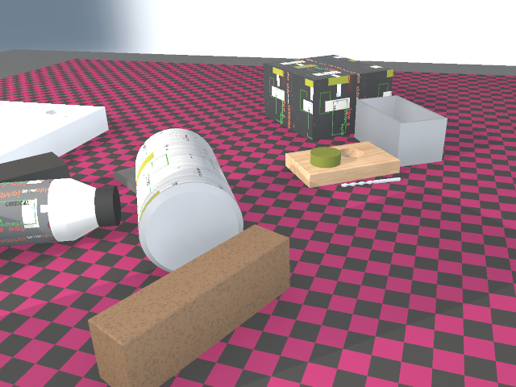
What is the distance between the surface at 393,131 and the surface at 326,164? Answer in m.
0.083

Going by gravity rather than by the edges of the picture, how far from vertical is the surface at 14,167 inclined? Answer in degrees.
90

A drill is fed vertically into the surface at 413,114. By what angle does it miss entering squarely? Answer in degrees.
90

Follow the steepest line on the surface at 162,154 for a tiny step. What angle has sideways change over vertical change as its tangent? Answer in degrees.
70

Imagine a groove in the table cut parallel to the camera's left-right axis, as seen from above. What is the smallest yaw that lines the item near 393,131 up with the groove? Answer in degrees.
75

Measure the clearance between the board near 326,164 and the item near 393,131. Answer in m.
0.005

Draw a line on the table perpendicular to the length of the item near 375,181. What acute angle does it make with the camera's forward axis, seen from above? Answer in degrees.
11

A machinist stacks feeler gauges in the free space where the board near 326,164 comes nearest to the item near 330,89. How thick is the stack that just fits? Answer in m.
0.056

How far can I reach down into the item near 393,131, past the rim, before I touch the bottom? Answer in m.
0.042

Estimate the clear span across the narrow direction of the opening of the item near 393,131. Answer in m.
0.045

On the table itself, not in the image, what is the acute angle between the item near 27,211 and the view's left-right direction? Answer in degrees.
7

